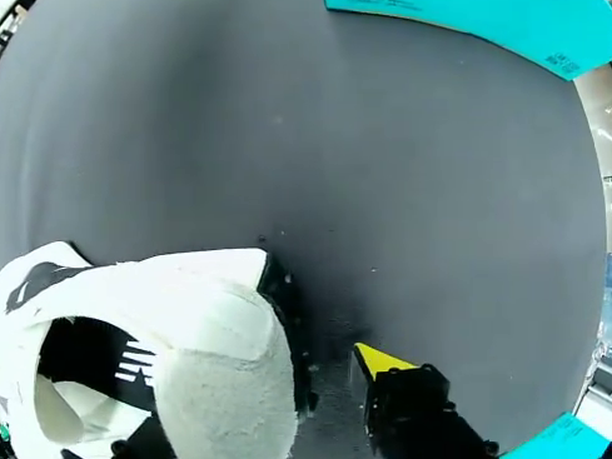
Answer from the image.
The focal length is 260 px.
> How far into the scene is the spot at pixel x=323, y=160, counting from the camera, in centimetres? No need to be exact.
I'd say 14 centimetres.
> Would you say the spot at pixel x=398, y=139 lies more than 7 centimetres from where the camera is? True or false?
true
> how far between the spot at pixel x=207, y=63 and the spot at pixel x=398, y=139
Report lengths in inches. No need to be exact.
I'd say 5 inches.
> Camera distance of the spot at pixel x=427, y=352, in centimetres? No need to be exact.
14 centimetres or so.
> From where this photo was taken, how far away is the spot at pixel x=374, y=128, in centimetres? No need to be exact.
Its depth is about 15 centimetres.
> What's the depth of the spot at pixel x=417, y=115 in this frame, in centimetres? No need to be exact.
Approximately 15 centimetres.
